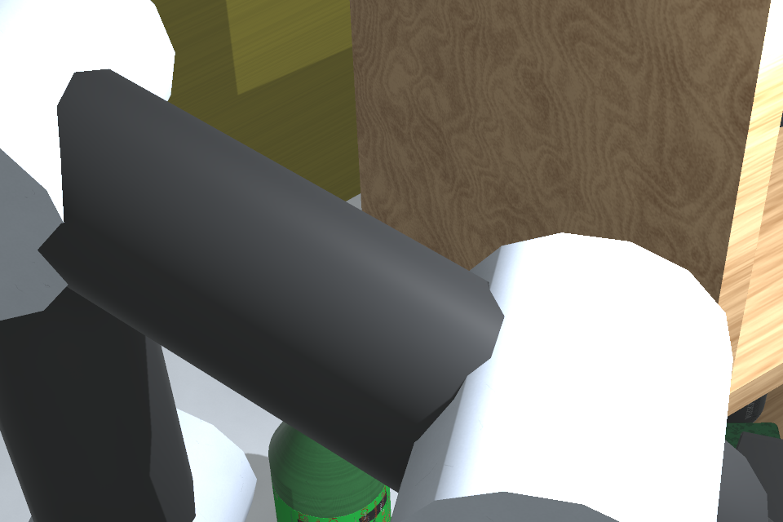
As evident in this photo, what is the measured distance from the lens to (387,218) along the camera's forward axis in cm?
86.1

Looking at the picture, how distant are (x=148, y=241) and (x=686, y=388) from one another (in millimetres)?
176

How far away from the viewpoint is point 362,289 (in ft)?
1.556

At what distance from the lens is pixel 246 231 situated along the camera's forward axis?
487 millimetres

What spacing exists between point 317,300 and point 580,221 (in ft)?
0.760

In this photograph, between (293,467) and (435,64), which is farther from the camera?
(293,467)

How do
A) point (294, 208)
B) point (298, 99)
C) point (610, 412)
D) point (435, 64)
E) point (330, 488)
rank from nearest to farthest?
1. point (610, 412)
2. point (294, 208)
3. point (435, 64)
4. point (330, 488)
5. point (298, 99)

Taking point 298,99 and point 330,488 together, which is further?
point 298,99

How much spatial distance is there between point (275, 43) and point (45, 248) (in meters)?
0.820

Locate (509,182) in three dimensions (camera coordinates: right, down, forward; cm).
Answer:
(5.5, -3.7, 72.0)

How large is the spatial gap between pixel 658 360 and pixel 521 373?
0.141ft

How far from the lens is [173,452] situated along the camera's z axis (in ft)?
2.202

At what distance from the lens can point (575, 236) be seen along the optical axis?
1.602 ft

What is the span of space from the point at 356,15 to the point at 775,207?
0.232 m

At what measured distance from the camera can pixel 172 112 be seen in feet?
1.713

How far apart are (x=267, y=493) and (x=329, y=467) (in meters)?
0.174

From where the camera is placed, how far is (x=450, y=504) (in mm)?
428

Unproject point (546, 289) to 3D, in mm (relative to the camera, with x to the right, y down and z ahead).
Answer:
(48, 9, 473)

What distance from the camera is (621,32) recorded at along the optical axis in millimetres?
591

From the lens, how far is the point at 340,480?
2.659 feet

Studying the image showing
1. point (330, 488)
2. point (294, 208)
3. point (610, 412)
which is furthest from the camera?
point (330, 488)

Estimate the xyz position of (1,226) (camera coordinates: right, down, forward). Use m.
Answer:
(-0.131, -0.012, 0.513)

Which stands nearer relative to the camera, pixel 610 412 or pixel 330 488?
pixel 610 412
